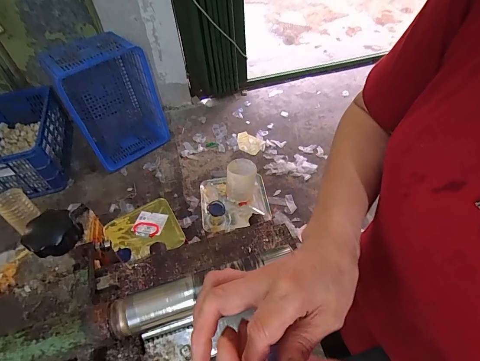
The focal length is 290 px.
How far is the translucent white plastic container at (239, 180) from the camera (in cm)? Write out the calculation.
Edges: (241, 158), (241, 203)
Actual size ~ 16.2 cm
Apparent size = 203 - 158 = 45 px
Distance = focal length * actual size / apparent size = 290 * 16.2 / 45 = 104.4 cm
